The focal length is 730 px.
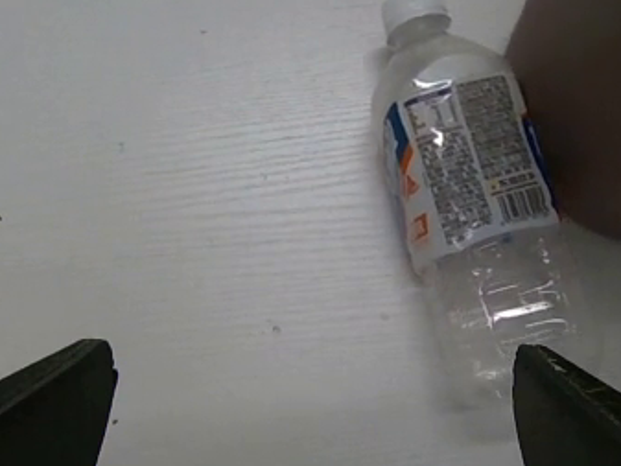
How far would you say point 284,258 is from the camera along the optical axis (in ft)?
1.205

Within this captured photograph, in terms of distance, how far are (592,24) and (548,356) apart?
0.147 meters

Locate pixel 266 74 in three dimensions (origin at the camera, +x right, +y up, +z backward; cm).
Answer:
(-2.3, 8.3, -38.7)

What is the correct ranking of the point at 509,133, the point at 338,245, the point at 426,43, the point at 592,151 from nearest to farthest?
the point at 592,151 < the point at 509,133 < the point at 426,43 < the point at 338,245

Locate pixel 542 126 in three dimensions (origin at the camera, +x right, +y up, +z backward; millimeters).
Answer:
(103, 47, -321)

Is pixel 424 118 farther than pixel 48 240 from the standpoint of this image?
No

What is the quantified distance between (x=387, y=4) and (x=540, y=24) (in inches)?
3.62

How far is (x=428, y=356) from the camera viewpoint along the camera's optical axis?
14.02 inches

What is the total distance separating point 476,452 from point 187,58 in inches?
9.89

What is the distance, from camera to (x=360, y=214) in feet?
1.217

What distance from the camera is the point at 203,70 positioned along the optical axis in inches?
15.28

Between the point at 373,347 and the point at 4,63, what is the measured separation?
244mm

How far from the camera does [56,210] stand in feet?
1.230

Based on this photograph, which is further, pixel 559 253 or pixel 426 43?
pixel 426 43

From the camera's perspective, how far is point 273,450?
34.9 cm

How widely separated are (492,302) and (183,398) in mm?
157

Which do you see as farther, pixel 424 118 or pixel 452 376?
pixel 452 376

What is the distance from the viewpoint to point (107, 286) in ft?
1.203

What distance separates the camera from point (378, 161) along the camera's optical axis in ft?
1.235

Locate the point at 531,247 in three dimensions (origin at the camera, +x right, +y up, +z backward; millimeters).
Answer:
(96, -6, -310)

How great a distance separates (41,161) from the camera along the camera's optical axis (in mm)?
380

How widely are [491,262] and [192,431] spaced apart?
0.542 feet

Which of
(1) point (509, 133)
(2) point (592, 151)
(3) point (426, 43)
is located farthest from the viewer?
(3) point (426, 43)
